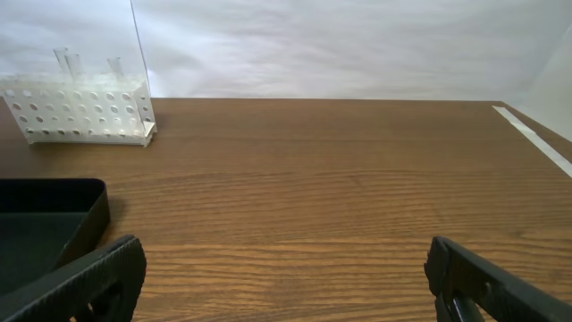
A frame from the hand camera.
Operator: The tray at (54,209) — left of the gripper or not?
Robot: Yes
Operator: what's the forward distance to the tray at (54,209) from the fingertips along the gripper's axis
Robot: 6.2 inches
